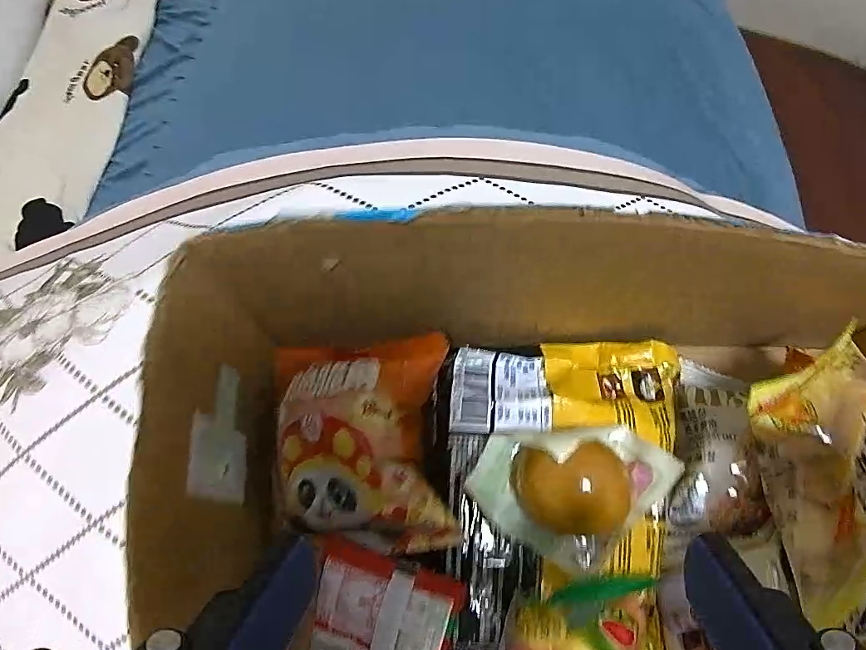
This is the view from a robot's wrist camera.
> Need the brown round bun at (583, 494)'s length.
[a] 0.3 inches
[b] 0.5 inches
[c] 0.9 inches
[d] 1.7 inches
[d] 1.7 inches
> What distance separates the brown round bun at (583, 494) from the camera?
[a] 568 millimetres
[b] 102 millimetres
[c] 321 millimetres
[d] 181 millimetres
[d] 181 millimetres
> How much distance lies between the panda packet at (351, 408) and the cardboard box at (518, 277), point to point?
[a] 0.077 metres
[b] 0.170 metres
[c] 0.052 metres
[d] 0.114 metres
[a] 0.077 metres
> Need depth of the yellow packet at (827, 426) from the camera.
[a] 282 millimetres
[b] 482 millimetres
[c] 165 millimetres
[c] 165 millimetres
